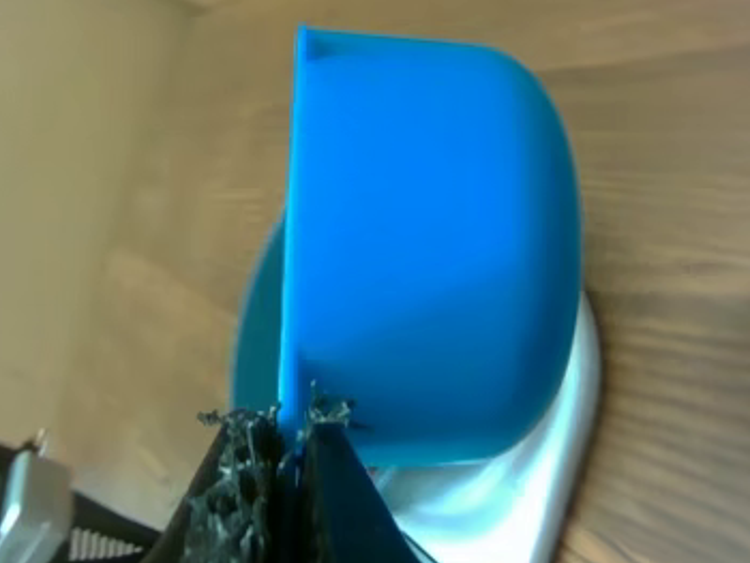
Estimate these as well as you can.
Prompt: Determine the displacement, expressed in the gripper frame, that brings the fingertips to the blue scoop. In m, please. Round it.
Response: right: 0.02 m, up: 0.02 m and forward: 0.02 m

